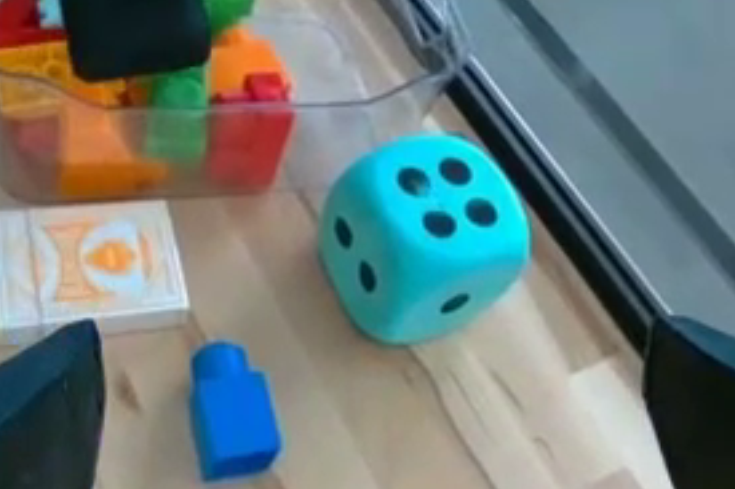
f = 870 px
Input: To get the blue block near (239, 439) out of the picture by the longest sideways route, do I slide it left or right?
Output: right
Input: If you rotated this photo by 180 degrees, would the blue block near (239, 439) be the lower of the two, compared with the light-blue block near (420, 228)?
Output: no
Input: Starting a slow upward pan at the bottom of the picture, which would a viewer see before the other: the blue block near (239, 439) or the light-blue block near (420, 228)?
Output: the blue block
